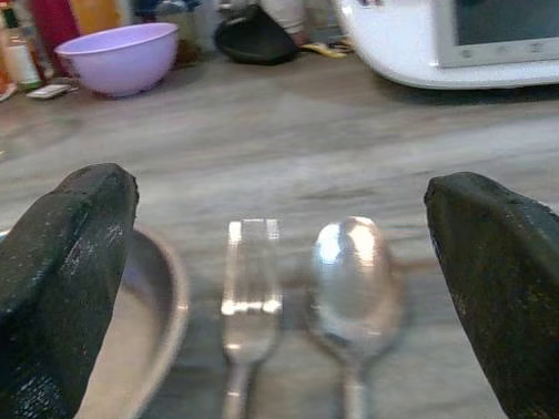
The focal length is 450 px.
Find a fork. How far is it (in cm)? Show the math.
Position in the image: (251, 307)
Endpoints: (223, 322), (280, 322)
Apparent span = 280 - 223 = 57 px
Real span ~ 2.5 cm
Depth = focal length * real span / apparent span = 450 * 2.5 / 57 = 19.7 cm
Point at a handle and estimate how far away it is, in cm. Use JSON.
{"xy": [239, 375], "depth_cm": 17.3}
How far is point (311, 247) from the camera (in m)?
0.234
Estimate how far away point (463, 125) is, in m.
0.337
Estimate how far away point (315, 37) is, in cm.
60.9
